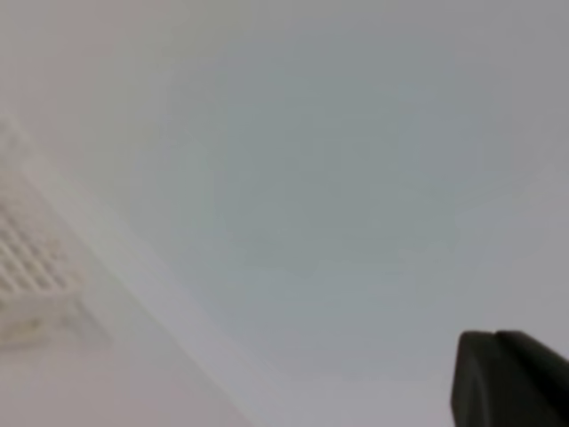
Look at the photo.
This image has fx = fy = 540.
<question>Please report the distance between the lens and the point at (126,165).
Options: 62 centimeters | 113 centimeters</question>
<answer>62 centimeters</answer>
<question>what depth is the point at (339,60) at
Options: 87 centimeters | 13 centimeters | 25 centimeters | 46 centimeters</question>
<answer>46 centimeters</answer>
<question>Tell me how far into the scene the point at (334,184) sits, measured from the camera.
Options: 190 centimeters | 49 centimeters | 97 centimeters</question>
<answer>49 centimeters</answer>
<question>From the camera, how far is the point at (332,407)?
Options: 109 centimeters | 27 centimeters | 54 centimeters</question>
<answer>54 centimeters</answer>
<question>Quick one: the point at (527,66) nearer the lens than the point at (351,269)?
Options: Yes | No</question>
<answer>Yes</answer>
